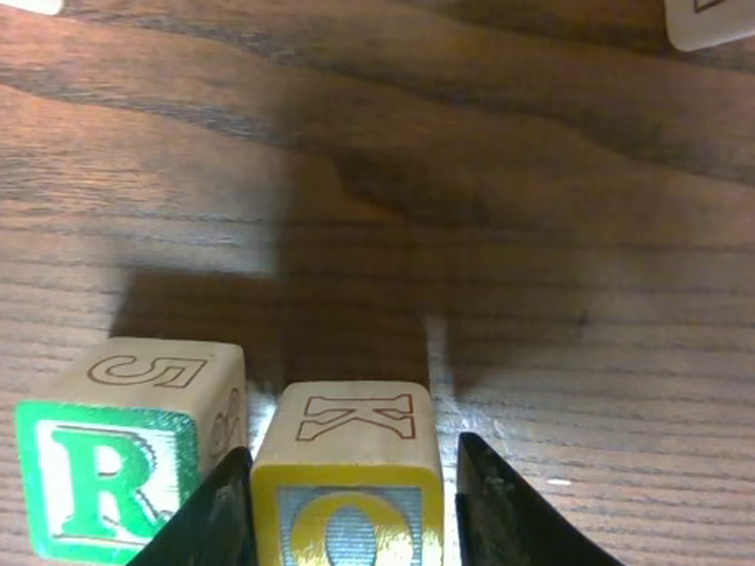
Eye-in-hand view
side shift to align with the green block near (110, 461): left: 4 cm
